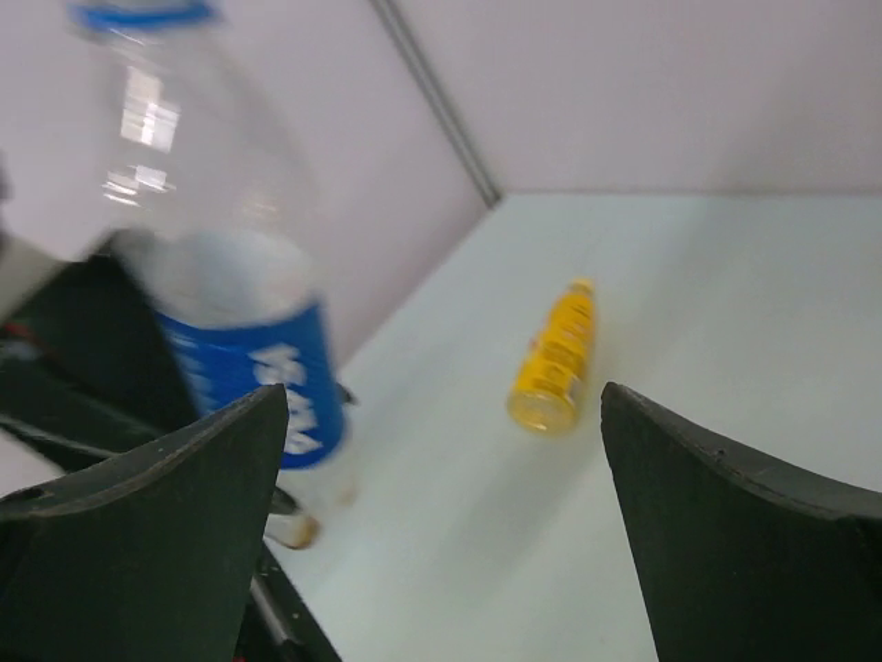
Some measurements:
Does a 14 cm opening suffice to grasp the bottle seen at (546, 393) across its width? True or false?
True.
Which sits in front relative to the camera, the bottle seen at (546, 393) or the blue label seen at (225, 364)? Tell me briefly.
The blue label is closer to the camera.
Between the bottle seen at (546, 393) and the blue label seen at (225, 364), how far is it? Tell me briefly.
Roughly 39.6 cm in a straight line.
